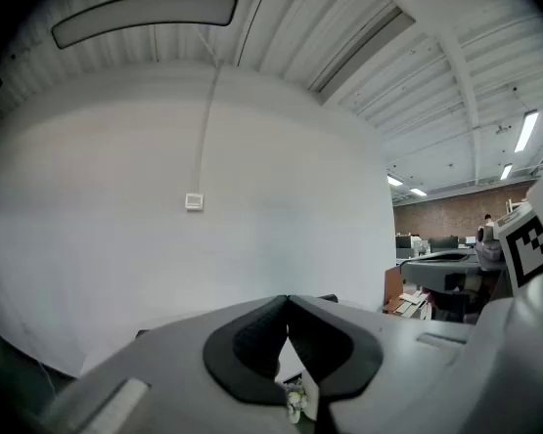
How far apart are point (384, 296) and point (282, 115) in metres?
1.97

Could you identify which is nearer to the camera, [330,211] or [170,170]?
[170,170]

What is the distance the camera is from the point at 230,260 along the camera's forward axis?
2.505 feet

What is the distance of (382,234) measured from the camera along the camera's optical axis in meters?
1.25

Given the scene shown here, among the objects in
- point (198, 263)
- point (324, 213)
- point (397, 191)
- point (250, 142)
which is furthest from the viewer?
point (397, 191)

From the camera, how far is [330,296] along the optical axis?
632mm

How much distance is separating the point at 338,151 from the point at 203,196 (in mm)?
1138

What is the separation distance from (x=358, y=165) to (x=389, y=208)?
25.66 inches

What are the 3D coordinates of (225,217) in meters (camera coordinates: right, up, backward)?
(-0.251, -0.002, -0.791)

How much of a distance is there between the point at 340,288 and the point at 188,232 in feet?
3.62

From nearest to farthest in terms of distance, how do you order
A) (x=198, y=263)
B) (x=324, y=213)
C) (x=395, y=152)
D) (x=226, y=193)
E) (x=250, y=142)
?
1. (x=198, y=263)
2. (x=226, y=193)
3. (x=250, y=142)
4. (x=324, y=213)
5. (x=395, y=152)

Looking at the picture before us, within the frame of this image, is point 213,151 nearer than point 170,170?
No

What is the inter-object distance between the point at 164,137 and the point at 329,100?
140.8cm

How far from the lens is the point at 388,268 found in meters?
1.23

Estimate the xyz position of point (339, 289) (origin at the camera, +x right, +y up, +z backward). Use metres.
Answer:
(0.508, -0.556, -0.971)

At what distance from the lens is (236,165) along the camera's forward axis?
85.2cm

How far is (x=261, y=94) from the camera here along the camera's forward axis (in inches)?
39.29

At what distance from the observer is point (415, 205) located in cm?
393.5

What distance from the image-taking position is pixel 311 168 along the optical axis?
3.409ft

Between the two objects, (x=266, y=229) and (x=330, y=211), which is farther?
(x=330, y=211)

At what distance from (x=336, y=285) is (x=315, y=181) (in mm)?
801

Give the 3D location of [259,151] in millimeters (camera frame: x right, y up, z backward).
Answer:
(-80, 429, -917)

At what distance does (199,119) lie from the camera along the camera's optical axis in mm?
807
